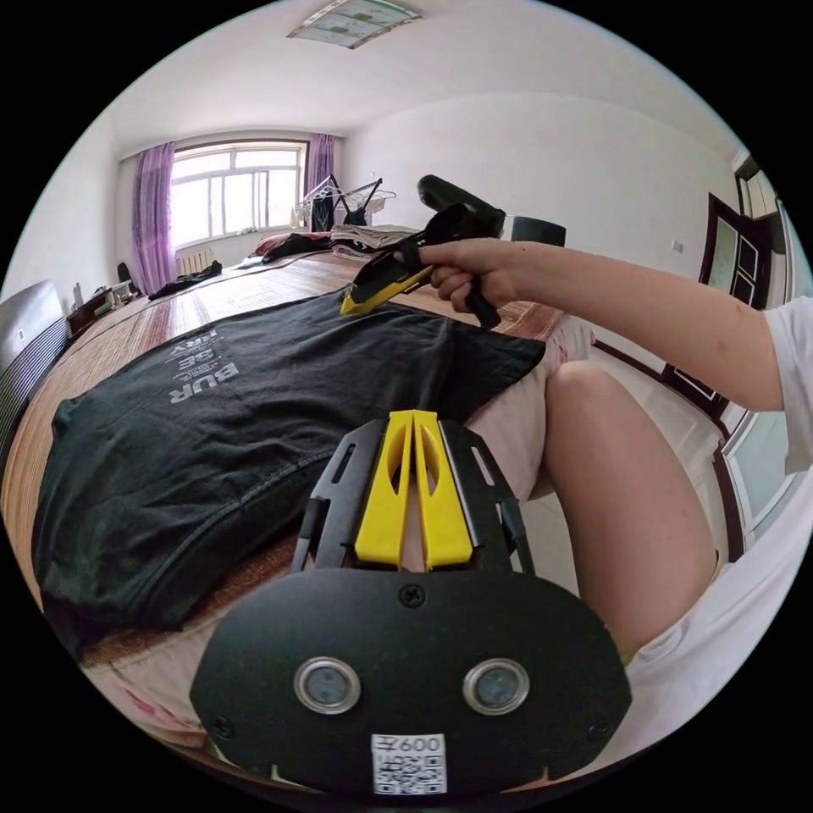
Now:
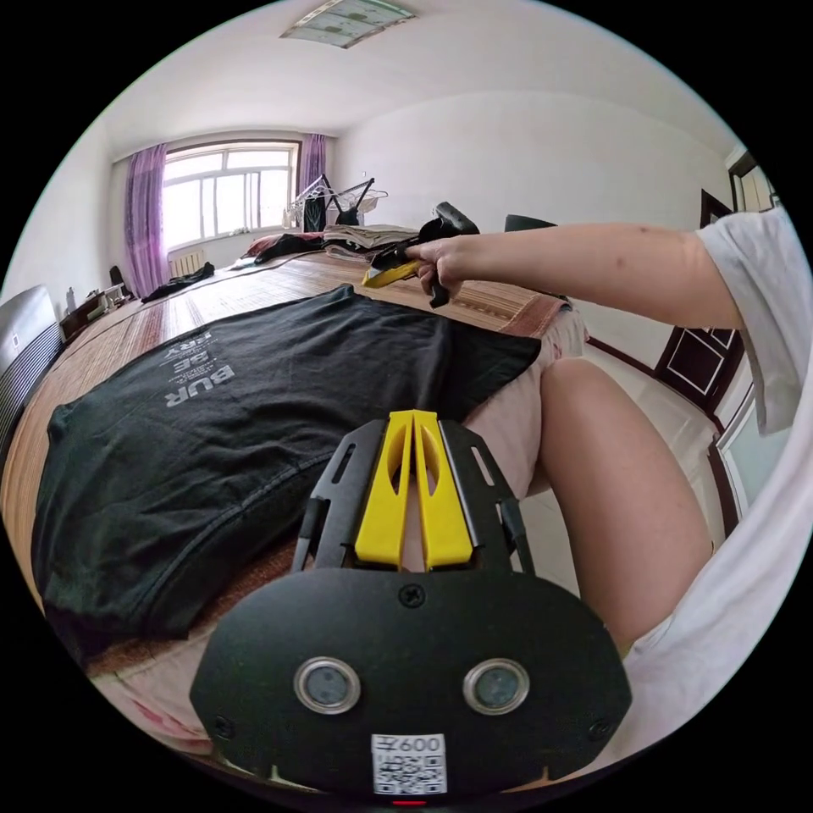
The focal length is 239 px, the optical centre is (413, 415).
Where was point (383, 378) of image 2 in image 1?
[385, 378]
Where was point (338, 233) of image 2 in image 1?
[345, 233]
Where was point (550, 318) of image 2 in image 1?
[555, 320]
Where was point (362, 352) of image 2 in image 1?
[365, 352]
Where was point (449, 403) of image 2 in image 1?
[450, 404]
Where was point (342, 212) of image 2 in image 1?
[350, 213]
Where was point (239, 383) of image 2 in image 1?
[242, 380]
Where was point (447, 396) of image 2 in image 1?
[449, 397]
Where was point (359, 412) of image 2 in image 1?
[360, 412]
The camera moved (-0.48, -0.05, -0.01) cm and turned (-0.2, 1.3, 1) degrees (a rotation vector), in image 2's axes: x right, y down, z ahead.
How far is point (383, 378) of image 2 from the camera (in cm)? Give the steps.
Match in image 1: (385, 378)
Lens distortion: small
Corrected for the turn = (385, 378) rotated by (0.2, -1.3, -1) degrees = (379, 378)
Disparity in x = 379 - 383 = -4 px, too small to triangulate
Estimated depth ≈ 28.7 cm
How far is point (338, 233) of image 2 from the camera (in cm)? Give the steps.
Match in image 1: (345, 233)
Lens distortion: too large to triangulate
Estimated depth ≈ 94.9 cm
